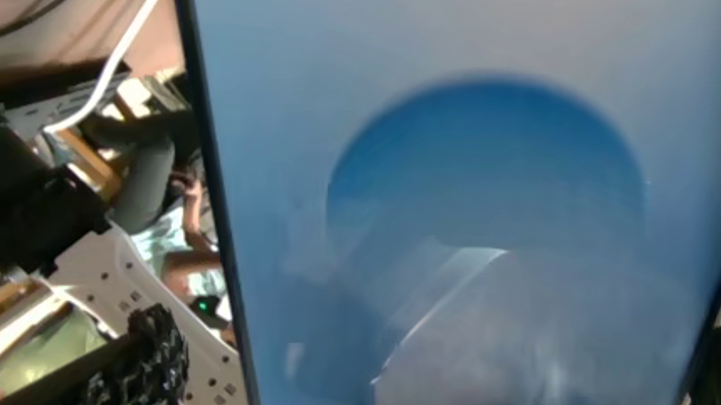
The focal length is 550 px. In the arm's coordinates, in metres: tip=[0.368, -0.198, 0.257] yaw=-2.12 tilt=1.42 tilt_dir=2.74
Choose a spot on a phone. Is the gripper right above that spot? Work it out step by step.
Phone: at (505, 41)
Spot straight below the gripper: (433, 355)
Gap right in the picture ≈ 0.043 m
Gap up in the picture ≈ 0.020 m
Picture right, in the arm's axes = (cos(yaw), sin(yaw)) = (cos(-2.12), sin(-2.12)) = (-0.522, -0.853)
Picture up, in the arm's axes = (-sin(yaw), cos(yaw)) = (0.853, -0.522)
Move = gap right * picture right + gap up * picture up = 0.043 * (-0.522, -0.853) + 0.020 * (0.853, -0.522) = (-0.005, -0.047) m
New position = tip + move = (0.368, -0.198) + (-0.005, -0.047) = (0.363, -0.245) m
Distance to move = sqrt((-0.005)^2 + (-0.047)^2) = 0.047 m
Lined up (within 0.02 m)? 0.047 >= 0.02, so no
